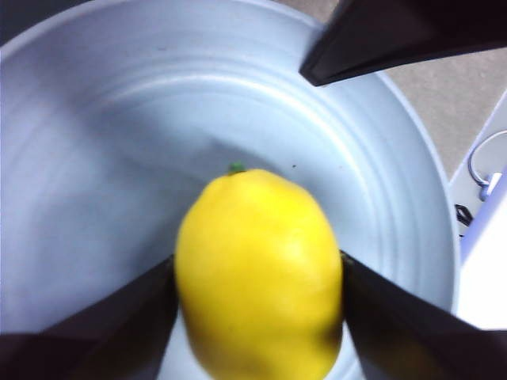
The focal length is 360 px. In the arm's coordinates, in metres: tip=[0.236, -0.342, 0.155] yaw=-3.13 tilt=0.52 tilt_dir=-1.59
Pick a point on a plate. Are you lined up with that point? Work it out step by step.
Plate: at (112, 158)
Going straight down, the gripper lands at: (259, 263)
Error right in the image: about -0.065 m
Error up in the image: about 0.047 m
Image right, in the arm's axes = (cos(yaw), sin(yaw)) = (cos(-3.13), sin(-3.13)) = (-1.000, -0.012)
Image up, in the arm's axes = (-sin(yaw), cos(yaw)) = (0.012, -1.000)
Move = error right * image right + error up * image up = -0.065 * (-1.000, -0.012) + 0.047 * (0.012, -1.000) = (0.066, -0.046) m
New position = tip + move = (0.236, -0.342) + (0.066, -0.046) = (0.302, -0.388) m
Distance to move = sqrt(0.066^2 + (-0.046)^2) = 0.080 m
Lined up (within 0.02 m)? 0.080 >= 0.02, so no
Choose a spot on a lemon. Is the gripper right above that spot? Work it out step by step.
Lemon: at (257, 273)
Going straight down, the gripper lands at: (259, 263)
Error right in the image: about 0.000 m
Error up in the image: about -0.002 m
Image right, in the arm's axes = (cos(yaw), sin(yaw)) = (cos(-3.13), sin(-3.13)) = (-1.000, -0.012)
Image up, in the arm's axes = (-sin(yaw), cos(yaw)) = (0.012, -1.000)
Move = error right * image right + error up * image up = 0.000 * (-1.000, -0.012) + (-0.002) * (0.012, -1.000) = (0.000, 0.002) m
New position = tip + move = (0.236, -0.342) + (0.000, 0.002) = (0.236, -0.340) m
Distance to move = sqrt(0.000^2 + 0.002^2) = 0.002 m
Lined up (within 0.02 m)? 0.002 < 0.02, so yes
